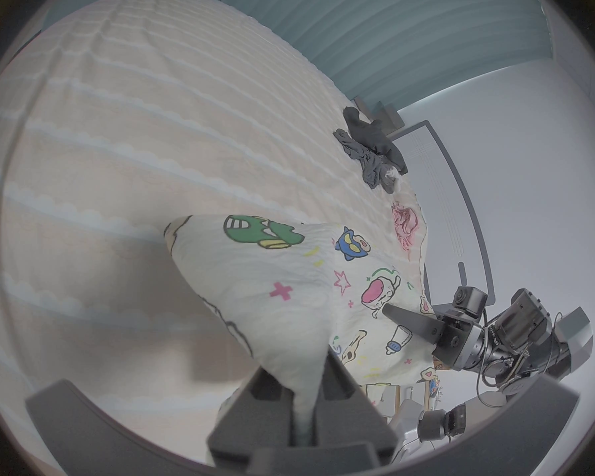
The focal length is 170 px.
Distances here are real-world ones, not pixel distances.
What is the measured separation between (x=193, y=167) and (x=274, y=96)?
30.8 cm

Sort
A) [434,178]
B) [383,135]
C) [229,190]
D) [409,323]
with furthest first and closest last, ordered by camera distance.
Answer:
[434,178], [383,135], [229,190], [409,323]

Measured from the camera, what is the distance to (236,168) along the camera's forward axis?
0.220 m

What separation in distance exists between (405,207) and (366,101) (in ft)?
4.300

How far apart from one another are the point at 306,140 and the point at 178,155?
0.965ft

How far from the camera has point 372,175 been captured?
0.592 meters

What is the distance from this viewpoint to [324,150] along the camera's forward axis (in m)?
0.424

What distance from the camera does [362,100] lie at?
1.312 metres

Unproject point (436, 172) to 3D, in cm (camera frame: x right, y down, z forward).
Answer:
(101.3, -49.3, 100.4)

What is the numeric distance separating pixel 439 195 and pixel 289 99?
116.8 cm

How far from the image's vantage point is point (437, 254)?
928 millimetres

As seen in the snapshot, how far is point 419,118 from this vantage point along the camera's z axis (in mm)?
1145

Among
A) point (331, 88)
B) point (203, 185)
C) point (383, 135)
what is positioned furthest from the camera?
point (331, 88)

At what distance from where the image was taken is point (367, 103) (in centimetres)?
135.9

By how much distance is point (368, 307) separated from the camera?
6.22 inches

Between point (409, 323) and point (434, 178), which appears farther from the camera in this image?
point (434, 178)

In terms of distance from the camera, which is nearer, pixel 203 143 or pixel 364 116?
pixel 203 143

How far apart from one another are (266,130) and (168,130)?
0.173 metres

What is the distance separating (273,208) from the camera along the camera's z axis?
0.809ft

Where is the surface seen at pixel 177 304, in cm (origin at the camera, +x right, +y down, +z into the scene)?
(-10.6, 5.8, 12.8)

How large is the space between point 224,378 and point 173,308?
8.0cm

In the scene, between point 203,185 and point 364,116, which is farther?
point 364,116

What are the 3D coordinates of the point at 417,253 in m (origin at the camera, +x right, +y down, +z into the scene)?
(0.695, 0.086, 0.866)
